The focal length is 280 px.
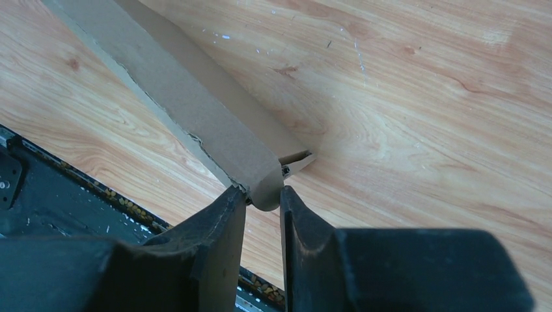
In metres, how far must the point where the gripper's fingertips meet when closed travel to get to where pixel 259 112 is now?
0.115

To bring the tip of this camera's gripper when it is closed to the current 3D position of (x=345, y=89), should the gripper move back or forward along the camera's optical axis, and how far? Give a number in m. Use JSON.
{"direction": "forward", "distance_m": 0.111}

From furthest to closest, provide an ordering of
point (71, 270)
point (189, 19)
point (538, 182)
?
point (189, 19) → point (538, 182) → point (71, 270)

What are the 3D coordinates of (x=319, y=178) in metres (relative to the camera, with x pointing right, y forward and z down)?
(0.044, 0.271, 0.023)

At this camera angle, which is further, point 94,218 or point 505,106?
point 94,218

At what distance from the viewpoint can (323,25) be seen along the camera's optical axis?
26.3 centimetres

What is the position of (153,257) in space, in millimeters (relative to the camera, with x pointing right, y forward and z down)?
(-19, 44, 16)

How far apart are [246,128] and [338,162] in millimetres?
144

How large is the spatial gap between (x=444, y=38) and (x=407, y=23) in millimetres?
34

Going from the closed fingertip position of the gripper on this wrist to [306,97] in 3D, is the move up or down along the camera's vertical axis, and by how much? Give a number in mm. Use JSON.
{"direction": "up", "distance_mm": 73}

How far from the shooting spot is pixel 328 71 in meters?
0.264

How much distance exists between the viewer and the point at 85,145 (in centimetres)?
33.5

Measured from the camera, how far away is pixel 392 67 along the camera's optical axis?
0.250 meters

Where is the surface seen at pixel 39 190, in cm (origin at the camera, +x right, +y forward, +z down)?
(-30.0, 35.4, 4.7)

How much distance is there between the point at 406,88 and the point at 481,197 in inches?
4.50

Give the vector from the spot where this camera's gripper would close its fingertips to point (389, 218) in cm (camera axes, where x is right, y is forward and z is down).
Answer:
(11.3, 10.8, 4.2)

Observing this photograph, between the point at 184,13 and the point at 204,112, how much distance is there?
206 mm

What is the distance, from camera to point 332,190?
26.8 cm

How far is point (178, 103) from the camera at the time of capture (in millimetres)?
145

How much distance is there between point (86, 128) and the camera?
1.093 feet

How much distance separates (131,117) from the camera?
1.041 feet

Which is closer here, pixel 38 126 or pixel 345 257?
pixel 345 257

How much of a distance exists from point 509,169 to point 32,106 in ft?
1.718

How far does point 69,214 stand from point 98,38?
28.6 cm

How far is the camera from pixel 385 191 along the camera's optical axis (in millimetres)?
257

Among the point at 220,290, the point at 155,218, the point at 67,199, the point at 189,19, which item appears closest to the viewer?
the point at 220,290
